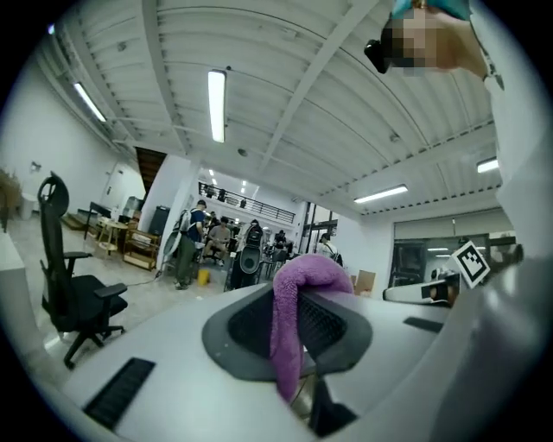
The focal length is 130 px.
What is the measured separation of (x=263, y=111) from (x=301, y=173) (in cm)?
158.8

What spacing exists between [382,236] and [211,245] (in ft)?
16.413

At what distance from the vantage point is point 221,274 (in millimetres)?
2683

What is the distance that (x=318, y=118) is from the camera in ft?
4.770

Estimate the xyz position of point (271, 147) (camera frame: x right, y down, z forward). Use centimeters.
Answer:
(-11.5, -122.5, 200.3)

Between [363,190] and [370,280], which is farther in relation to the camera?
[370,280]

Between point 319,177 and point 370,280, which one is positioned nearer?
point 319,177

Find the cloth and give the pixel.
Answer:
(293,319)

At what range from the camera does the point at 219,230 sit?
11.212 feet

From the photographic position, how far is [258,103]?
1.387m

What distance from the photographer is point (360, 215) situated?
4.252 meters

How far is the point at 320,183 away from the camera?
3.072m

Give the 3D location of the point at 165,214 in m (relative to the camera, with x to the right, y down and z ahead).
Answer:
(-2.661, -0.148, 2.517)

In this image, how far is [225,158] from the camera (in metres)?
2.852

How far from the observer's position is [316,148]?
6.575 feet

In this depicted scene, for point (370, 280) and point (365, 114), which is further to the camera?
point (370, 280)

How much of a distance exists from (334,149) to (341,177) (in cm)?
82.9

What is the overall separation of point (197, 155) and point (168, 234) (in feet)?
6.250
